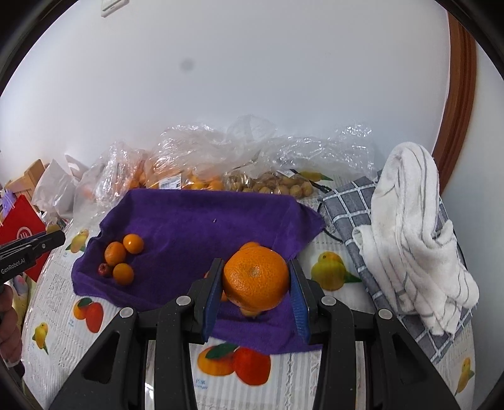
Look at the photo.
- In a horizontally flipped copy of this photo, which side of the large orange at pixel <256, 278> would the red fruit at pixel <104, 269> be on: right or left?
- Right.
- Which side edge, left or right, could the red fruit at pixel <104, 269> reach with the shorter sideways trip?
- Left.
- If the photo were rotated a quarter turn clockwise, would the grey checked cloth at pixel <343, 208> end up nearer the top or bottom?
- Bottom.
